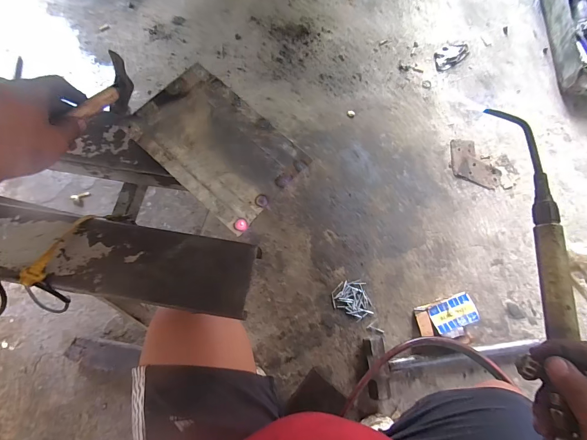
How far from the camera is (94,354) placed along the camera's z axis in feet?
2.511

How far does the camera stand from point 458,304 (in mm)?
779

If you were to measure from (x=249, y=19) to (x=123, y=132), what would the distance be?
0.957 metres

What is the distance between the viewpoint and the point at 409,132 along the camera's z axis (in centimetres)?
100.3

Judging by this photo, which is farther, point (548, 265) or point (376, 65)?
point (376, 65)

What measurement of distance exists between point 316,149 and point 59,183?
2.726ft

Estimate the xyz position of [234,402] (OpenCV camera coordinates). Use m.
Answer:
(-0.087, 0.271, 0.444)

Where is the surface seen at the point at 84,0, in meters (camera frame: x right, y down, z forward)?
(-0.843, -0.888, 1.207)

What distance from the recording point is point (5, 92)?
28.8 centimetres

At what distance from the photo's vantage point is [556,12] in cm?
104.0

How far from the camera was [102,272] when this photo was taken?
38.8cm

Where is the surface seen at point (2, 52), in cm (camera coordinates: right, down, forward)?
(-109.2, -62.9, 112.3)

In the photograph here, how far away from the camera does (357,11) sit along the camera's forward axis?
1158 mm

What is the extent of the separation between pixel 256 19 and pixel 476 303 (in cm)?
125.0

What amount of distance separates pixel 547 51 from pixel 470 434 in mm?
1260

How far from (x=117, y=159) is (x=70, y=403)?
0.714 meters

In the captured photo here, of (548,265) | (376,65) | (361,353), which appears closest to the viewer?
(548,265)

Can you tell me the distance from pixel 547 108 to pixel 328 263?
88.5 cm

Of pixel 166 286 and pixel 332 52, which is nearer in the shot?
pixel 166 286

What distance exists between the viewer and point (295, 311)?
2.798 feet

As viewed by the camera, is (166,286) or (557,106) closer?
(166,286)

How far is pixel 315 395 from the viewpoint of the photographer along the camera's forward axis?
0.754 meters

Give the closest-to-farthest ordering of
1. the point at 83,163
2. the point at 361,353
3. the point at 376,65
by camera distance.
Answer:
the point at 83,163 < the point at 361,353 < the point at 376,65
